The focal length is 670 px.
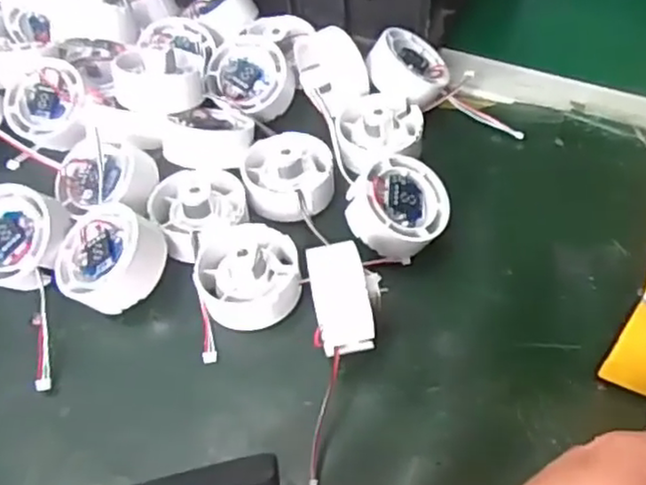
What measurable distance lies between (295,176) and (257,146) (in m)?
0.034

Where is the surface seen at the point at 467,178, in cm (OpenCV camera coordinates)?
(9.2, -4.1, 42.2)

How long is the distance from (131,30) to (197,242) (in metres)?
0.173

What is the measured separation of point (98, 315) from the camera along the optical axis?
364mm

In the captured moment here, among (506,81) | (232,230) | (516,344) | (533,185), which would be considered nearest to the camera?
(516,344)

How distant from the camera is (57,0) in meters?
0.485

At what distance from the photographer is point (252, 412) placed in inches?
13.12

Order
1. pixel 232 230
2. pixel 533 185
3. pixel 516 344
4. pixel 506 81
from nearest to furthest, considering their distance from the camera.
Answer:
pixel 516 344 → pixel 232 230 → pixel 533 185 → pixel 506 81

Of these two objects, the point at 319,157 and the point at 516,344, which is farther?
the point at 319,157

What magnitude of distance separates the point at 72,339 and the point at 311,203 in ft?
0.490

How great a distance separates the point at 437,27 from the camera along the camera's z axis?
1.618 feet

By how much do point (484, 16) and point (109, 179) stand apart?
1.820 ft

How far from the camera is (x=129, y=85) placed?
419 millimetres

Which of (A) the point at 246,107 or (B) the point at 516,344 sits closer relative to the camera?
(B) the point at 516,344

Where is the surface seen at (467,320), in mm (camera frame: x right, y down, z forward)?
(76, 41, 348)

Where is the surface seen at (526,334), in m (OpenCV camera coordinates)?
(0.106, 0.048, 0.341)

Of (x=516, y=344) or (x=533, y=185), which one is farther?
(x=533, y=185)

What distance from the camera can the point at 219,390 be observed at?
1.116 feet

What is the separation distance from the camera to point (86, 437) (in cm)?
33.0

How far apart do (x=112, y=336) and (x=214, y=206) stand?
91 millimetres

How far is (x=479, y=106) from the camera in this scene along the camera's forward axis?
0.450 m

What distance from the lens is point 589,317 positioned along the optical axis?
1.147ft

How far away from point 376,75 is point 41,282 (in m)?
0.238
